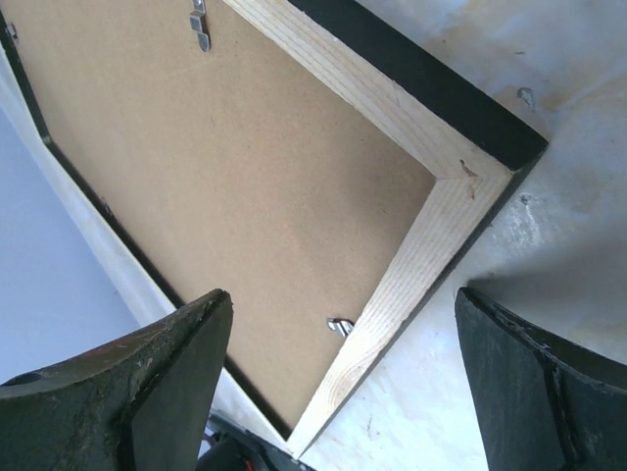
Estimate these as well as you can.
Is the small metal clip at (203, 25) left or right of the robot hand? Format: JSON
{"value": "left"}
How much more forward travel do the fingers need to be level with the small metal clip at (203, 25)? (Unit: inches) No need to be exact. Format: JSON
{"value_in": 4}
